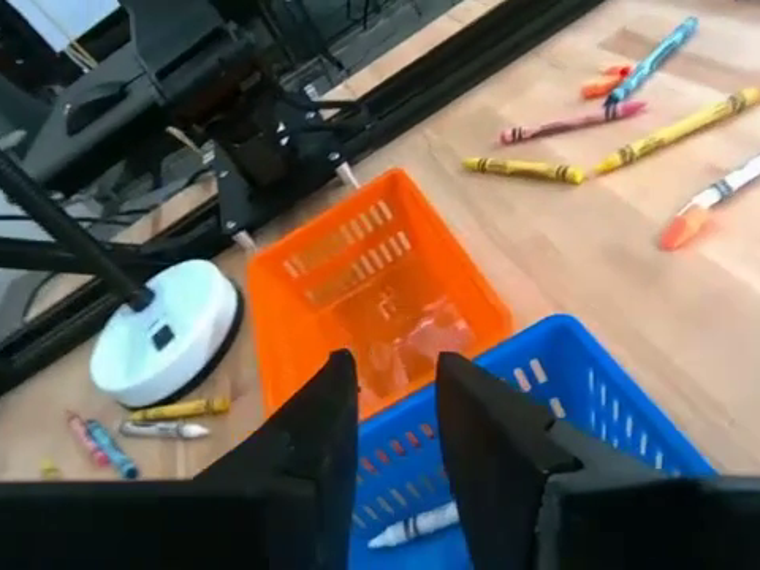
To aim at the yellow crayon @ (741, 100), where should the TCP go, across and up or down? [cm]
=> right: 20 cm / up: 5 cm
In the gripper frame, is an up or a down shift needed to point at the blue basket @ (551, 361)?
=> down
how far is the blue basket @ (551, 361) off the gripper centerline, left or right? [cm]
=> right: 6 cm
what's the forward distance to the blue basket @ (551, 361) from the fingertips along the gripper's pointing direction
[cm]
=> approx. 8 cm
